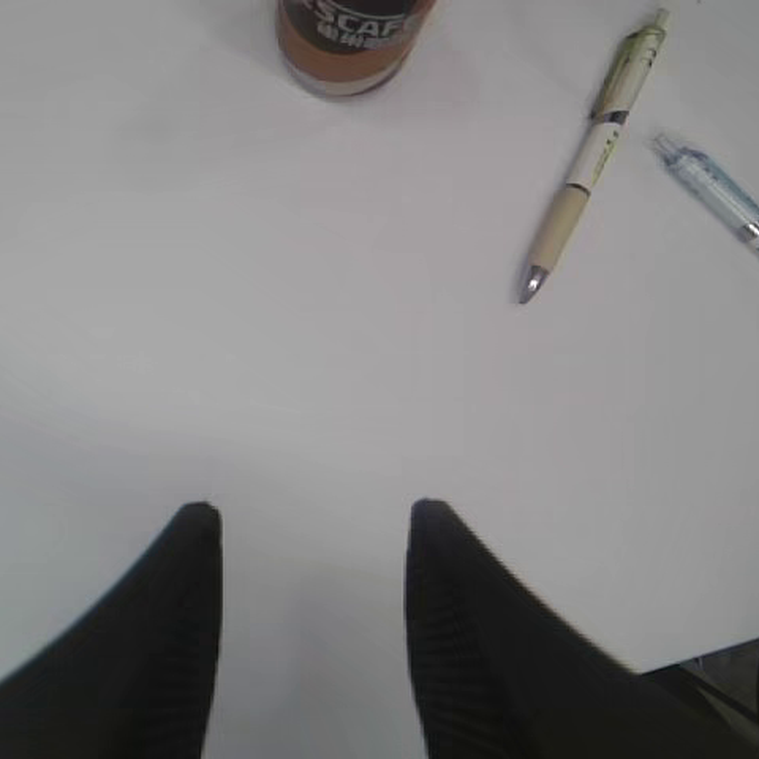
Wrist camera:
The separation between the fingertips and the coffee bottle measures 8.6 in.
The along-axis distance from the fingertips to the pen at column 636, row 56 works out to 10.4 in.
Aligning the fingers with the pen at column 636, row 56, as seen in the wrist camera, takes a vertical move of 2.8 in up.
